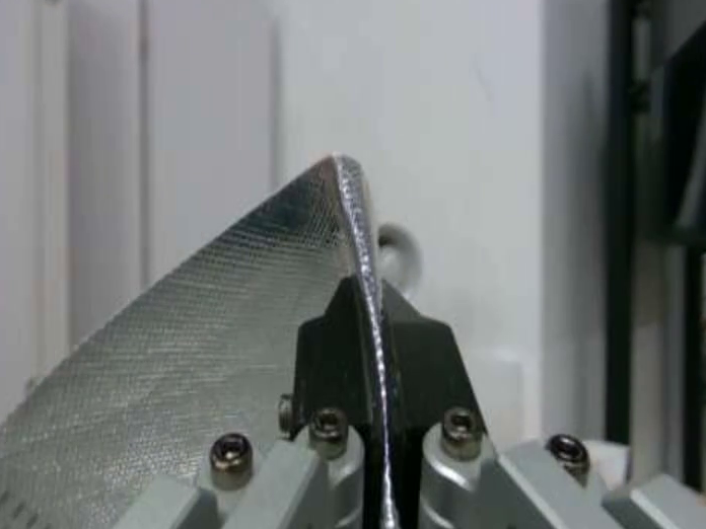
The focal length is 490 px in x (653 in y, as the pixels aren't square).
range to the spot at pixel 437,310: 1114 mm.
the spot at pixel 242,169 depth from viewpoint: 1487 mm.
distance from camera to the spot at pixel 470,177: 1060 mm.
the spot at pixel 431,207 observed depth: 1133 mm.
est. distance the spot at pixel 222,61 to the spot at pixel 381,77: 513 mm.
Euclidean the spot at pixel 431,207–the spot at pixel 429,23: 316 mm.
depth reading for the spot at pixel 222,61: 1464 mm.
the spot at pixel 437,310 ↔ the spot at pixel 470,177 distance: 228 mm.
